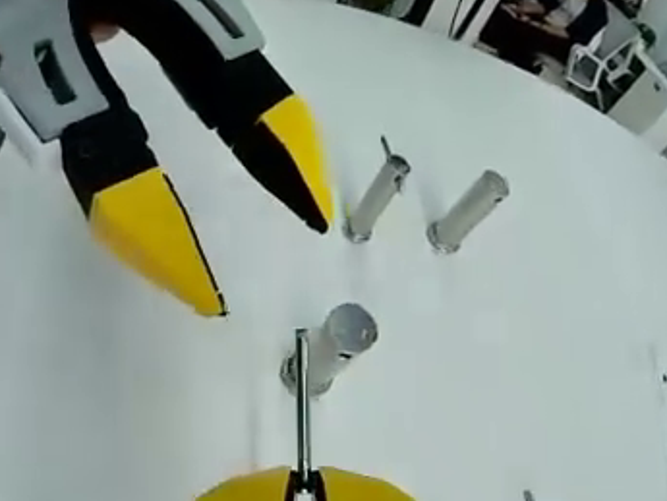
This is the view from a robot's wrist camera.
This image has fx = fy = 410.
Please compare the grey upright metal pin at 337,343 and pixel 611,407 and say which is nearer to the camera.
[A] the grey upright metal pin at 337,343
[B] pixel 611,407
A
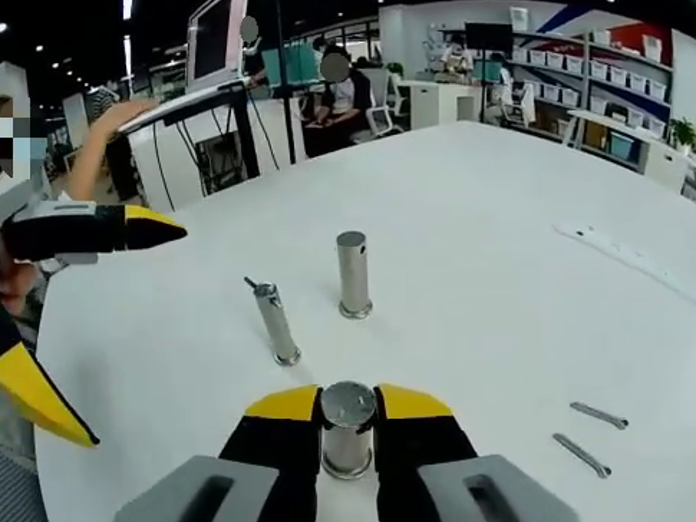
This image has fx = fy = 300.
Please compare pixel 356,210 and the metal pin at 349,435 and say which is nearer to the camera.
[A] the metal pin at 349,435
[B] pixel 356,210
A
